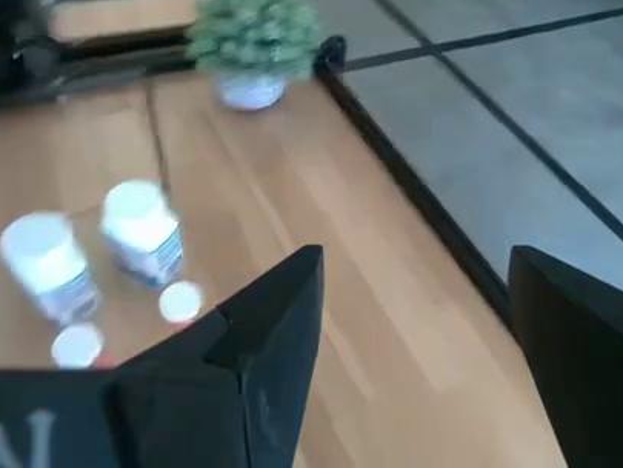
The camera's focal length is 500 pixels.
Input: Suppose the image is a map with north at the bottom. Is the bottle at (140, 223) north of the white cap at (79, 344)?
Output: no
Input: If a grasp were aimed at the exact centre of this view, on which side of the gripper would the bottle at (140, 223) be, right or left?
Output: left
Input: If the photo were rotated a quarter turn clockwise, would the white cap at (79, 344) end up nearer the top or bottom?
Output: top
